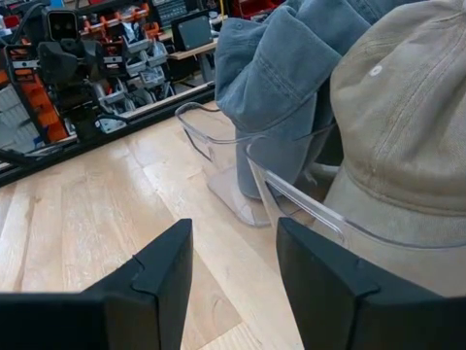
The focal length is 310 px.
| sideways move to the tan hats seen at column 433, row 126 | right: 5 in |
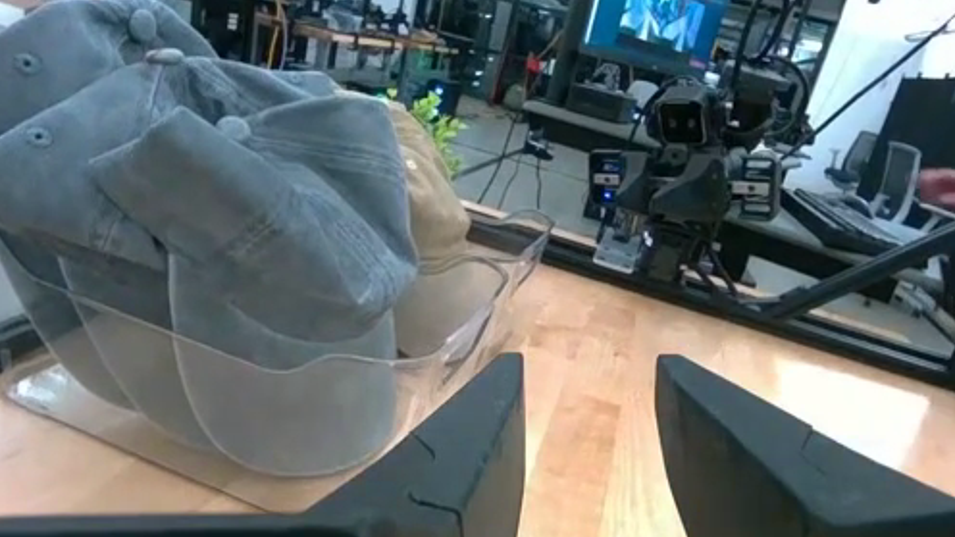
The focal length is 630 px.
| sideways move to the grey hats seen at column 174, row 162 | left: 6 in |
